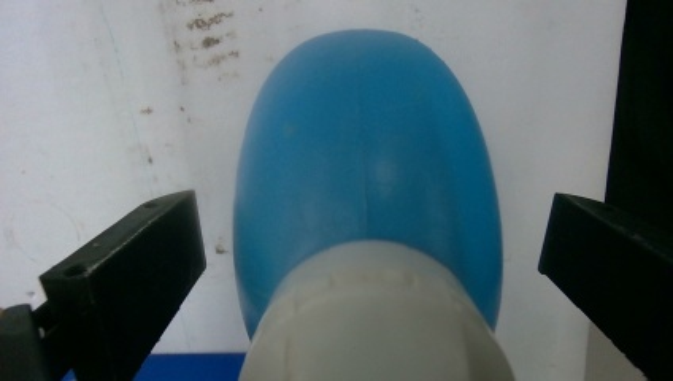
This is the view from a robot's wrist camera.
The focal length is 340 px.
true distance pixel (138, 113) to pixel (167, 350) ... 17.9 centimeters
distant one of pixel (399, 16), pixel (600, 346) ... Pixel (600, 346)
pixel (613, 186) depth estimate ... 22.1 centimeters
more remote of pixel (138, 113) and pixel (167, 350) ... Pixel (167, 350)
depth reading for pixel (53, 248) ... 24.8 centimeters
